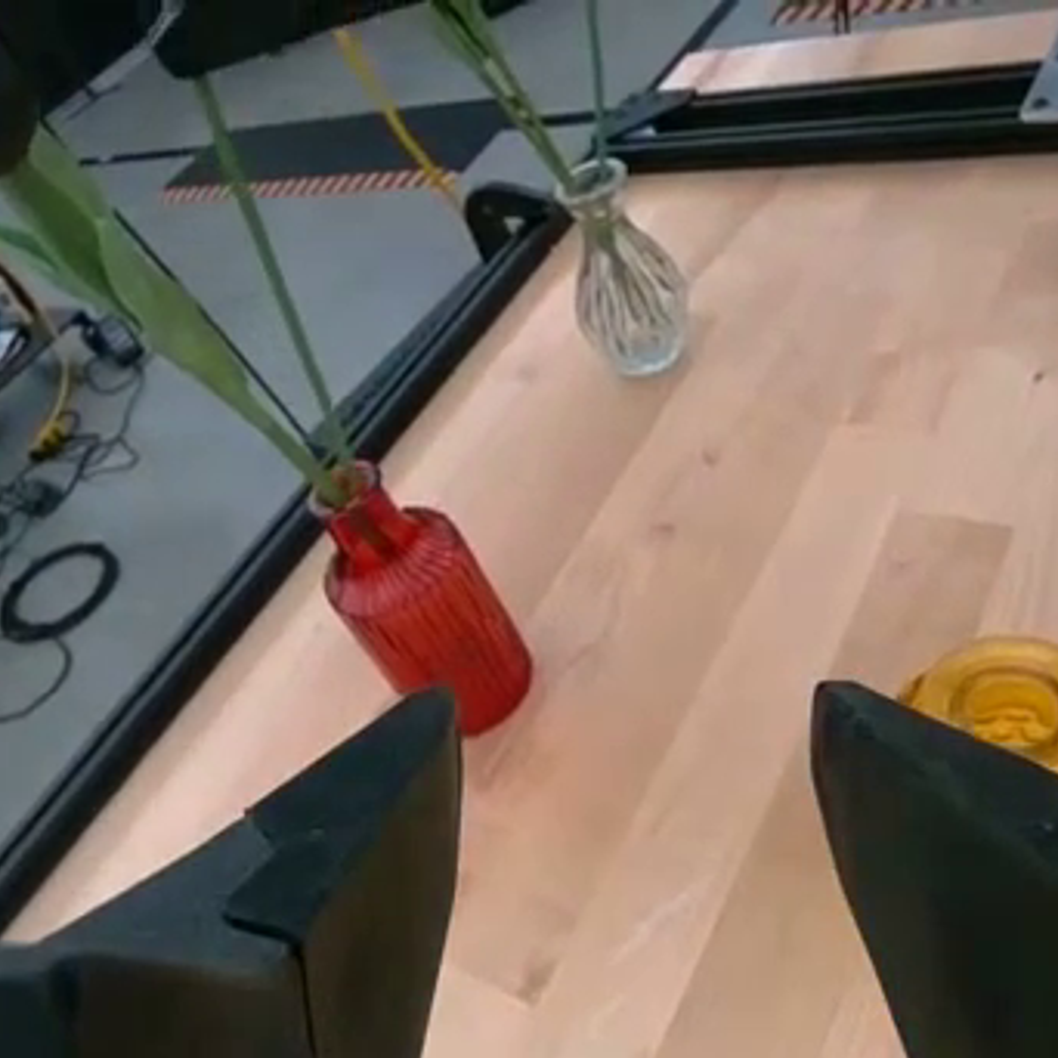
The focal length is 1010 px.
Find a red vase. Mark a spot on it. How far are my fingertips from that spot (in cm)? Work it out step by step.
Where the fingertips would meet: at (630, 742), depth ≈ 11.0 cm
Red vase: at (409, 589), depth ≈ 38.0 cm
Ahead = object depth - fingertip depth = 38.0 - 11.0 = 27.0 cm
Right of the fingertips ≈ -5.8 cm
Down from the fingertips ≈ -1.1 cm
Straight-line distance = √(ahead² + right² + down²) = √(27.0² + (-5.8)² + (-1.1)²) = 27.6 cm
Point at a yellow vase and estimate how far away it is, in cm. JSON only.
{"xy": [1013, 691], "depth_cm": 25.8}
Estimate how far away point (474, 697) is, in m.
0.422
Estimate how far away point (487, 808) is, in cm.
40.8
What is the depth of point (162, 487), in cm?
235.6
